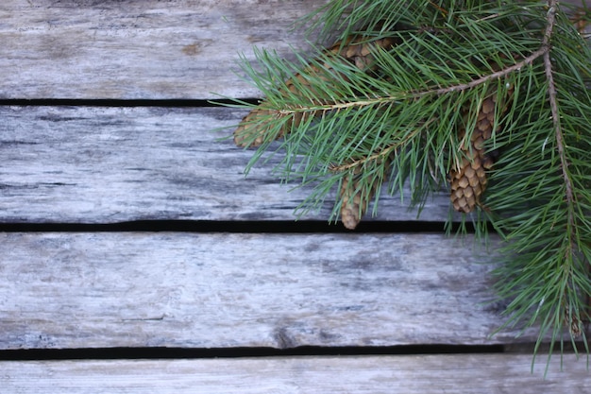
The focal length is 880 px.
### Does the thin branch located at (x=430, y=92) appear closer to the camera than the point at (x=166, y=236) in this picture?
yes

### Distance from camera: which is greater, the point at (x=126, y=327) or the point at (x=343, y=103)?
the point at (x=126, y=327)

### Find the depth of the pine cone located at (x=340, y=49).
58.7 cm

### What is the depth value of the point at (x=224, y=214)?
65.3 cm

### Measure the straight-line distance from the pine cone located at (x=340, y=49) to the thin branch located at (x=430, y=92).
7.5 cm

